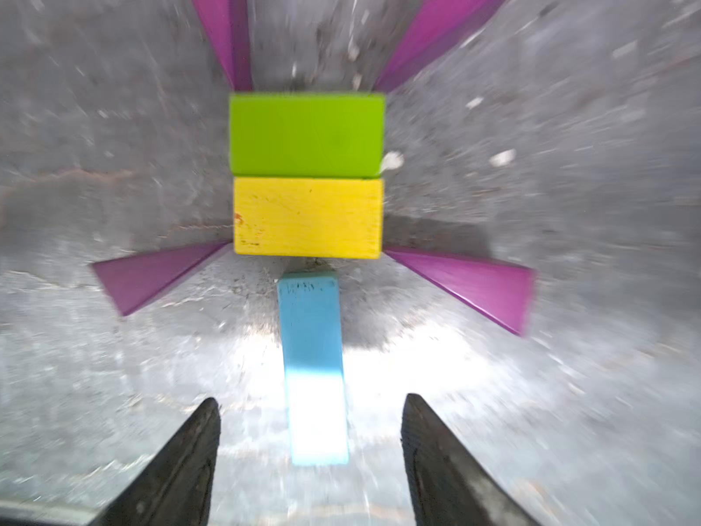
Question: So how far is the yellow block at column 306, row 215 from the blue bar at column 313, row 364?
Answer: 0.067 m

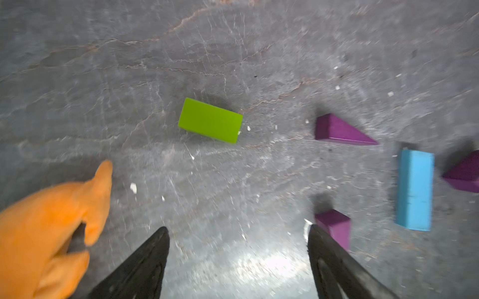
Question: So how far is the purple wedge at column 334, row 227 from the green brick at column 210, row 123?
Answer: 0.158 m

